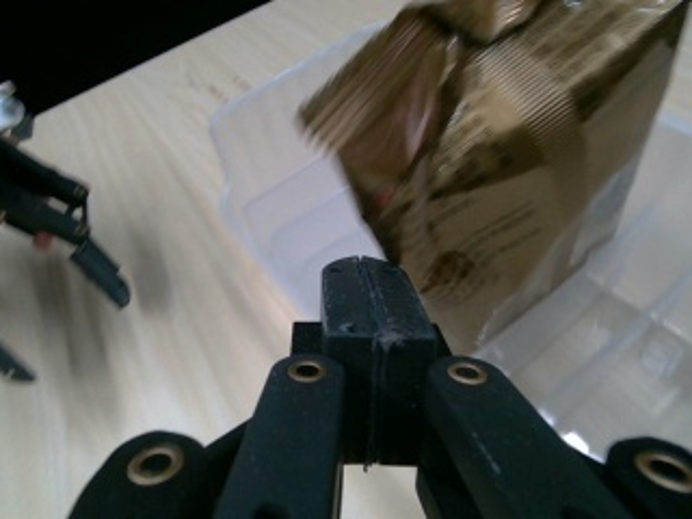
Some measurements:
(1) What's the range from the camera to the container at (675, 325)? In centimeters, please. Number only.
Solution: 22.4
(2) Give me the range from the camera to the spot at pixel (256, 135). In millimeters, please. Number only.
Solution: 257
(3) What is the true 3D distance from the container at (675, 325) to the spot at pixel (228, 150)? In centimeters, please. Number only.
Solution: 23.3
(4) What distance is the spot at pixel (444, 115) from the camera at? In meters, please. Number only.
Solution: 0.105
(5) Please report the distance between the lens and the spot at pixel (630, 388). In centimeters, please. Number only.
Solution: 21.2
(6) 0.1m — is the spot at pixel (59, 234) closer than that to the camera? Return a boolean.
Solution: false
